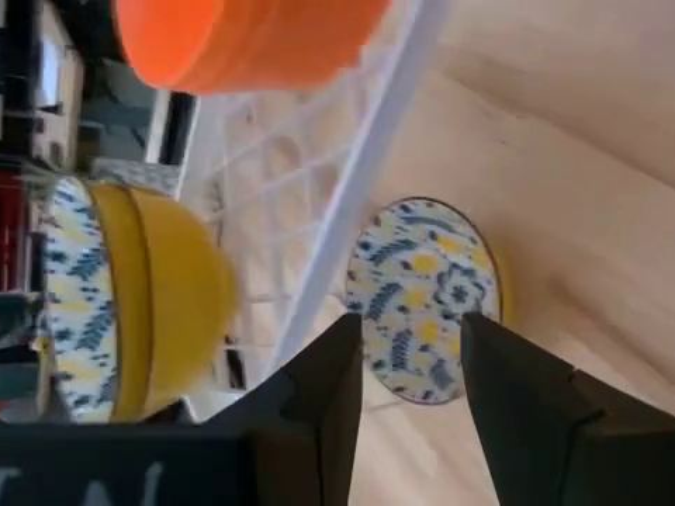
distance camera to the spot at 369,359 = 30.1cm.
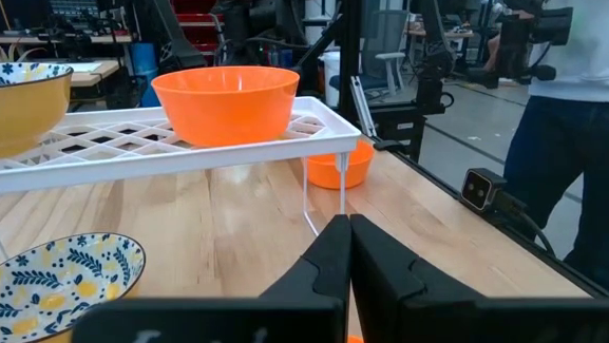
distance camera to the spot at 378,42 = 352.6cm.
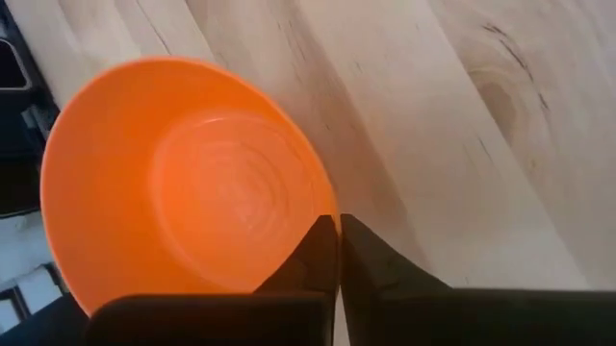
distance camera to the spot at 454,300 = 3.7cm.
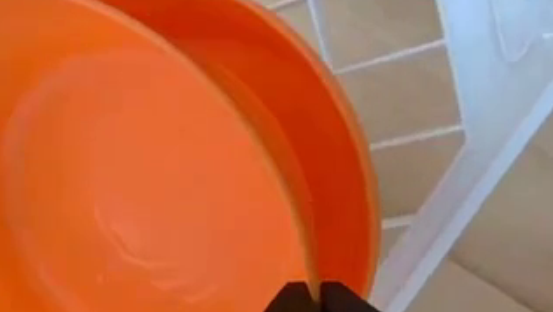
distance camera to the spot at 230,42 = 13.5cm.
